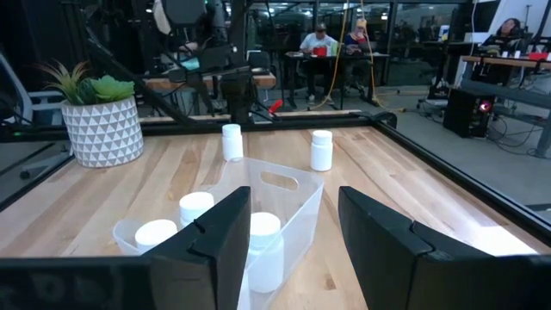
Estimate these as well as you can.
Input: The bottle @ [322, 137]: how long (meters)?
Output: 0.076 m
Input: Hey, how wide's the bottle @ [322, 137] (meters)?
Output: 0.040 m
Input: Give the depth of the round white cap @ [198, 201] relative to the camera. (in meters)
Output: 0.296 m
